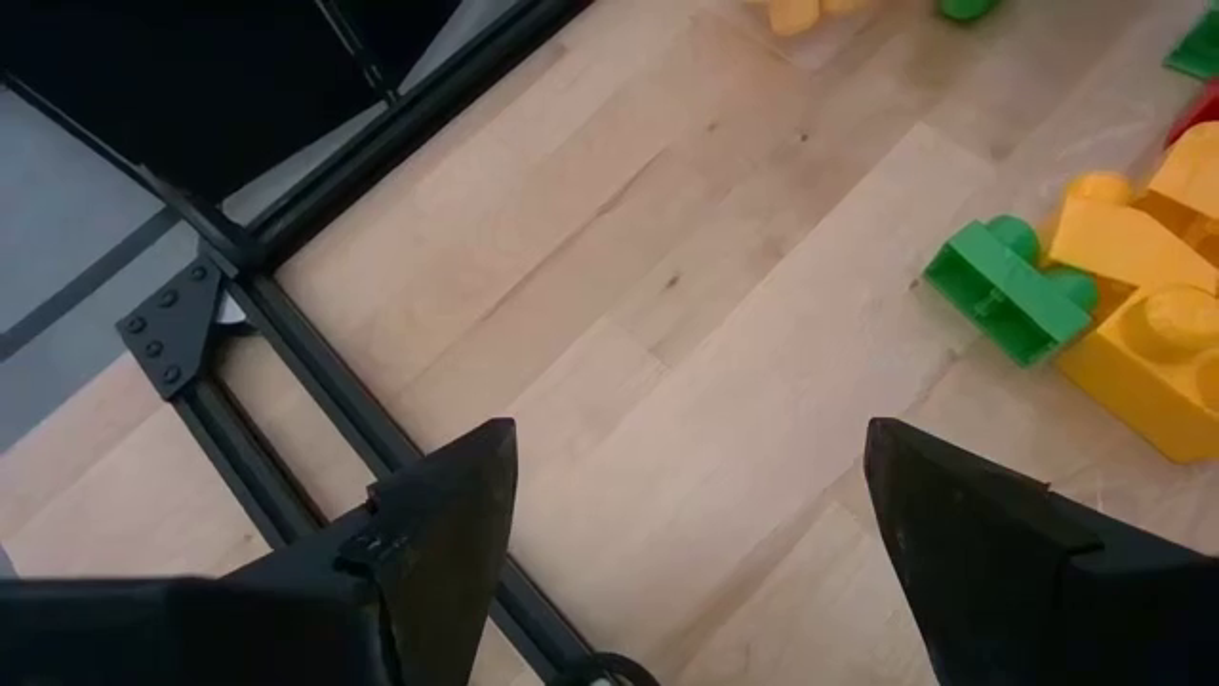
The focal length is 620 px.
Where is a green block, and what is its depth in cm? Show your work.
Pixel: (1031, 307)
Opposite edges: (959, 234), (1074, 338)
Size in pixels = sqrt((1074 - 959)**2 + (338 - 234)**2) = 155 px
True size ~ 6.3 cm
Depth = focal length * true size / size in pixels = 620 * 6.3 / 155 = 25.2 cm
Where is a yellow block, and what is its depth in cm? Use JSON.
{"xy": [1139, 363], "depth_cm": 24.1}
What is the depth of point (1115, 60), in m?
0.33
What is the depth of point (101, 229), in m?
1.50
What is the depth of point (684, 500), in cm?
28.0
